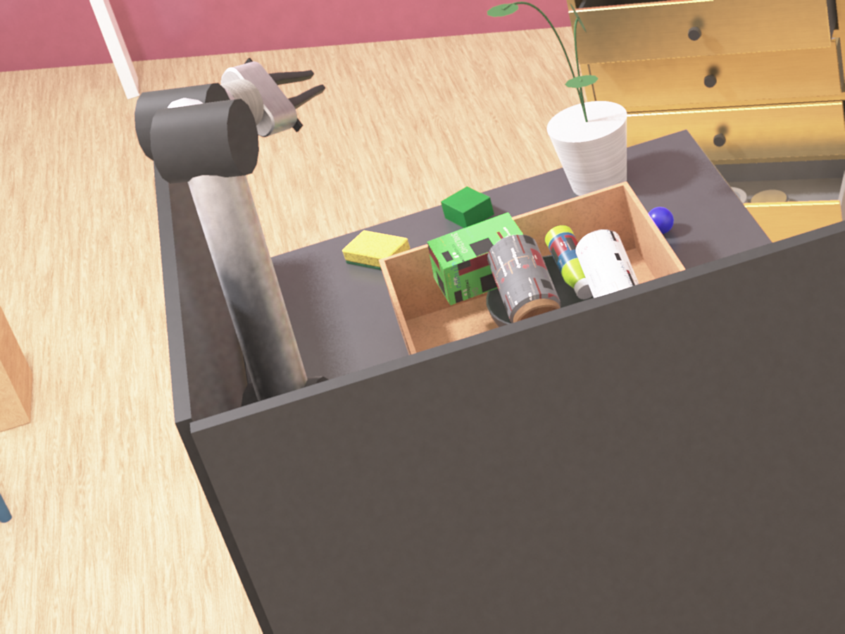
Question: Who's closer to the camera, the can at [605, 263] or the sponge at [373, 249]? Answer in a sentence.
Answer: Of the can at [605, 263] and the sponge at [373, 249], the camera is closer to the can.

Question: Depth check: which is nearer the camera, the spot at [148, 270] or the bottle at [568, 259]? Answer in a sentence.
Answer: Of the spot at [148, 270] and the bottle at [568, 259], the camera is closer to the bottle at [568, 259].

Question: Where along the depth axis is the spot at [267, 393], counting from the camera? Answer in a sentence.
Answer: The z-distance from the camera to the spot at [267, 393] is 2.16 metres.

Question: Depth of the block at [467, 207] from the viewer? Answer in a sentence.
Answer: The distance from the camera to the block at [467, 207] is 2.69 metres.

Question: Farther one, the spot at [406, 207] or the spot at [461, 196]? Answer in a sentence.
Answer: Comparing the spot at [406, 207] with the spot at [461, 196], the object at greater depth is the spot at [406, 207].

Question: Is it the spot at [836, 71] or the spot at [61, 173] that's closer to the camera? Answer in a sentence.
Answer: Out of the spot at [836, 71] and the spot at [61, 173], closest to the camera is the spot at [836, 71].

